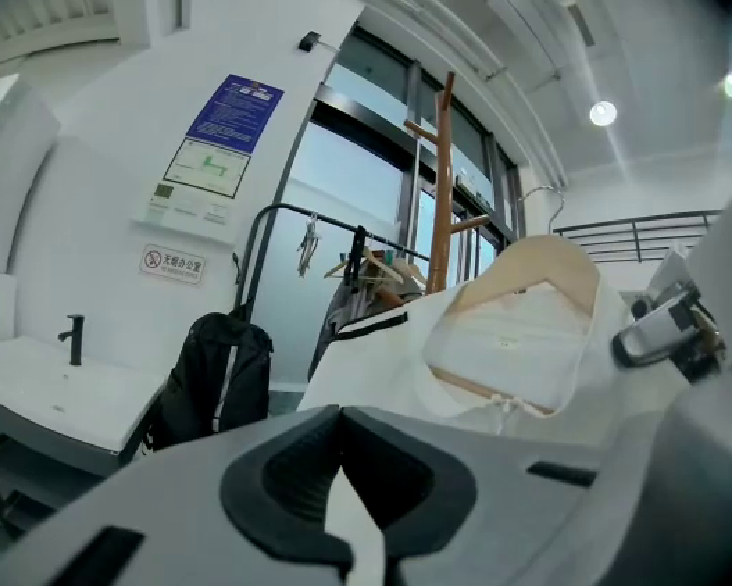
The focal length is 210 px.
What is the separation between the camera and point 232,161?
67.2cm

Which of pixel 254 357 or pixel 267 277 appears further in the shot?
pixel 267 277

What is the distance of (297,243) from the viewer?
1.163m

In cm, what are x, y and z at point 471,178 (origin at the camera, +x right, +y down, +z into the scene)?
(117.1, -125.0, 207.9)

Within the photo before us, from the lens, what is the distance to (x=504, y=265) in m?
0.196

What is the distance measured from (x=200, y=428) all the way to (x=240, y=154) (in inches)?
39.42

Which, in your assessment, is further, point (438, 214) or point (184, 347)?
point (184, 347)

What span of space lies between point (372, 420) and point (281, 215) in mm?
1248

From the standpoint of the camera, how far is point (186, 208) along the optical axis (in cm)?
58.1

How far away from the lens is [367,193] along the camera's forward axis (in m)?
1.504

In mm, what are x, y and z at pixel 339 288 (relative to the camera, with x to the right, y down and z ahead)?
(-128, -25, 1018)

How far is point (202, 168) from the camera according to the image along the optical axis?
0.606 m

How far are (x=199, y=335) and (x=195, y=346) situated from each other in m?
0.038

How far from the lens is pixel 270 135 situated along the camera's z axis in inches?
29.88

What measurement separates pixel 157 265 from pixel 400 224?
1536 mm

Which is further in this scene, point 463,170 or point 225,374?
point 463,170

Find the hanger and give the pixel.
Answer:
(529, 267)

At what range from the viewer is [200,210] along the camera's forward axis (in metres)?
0.609
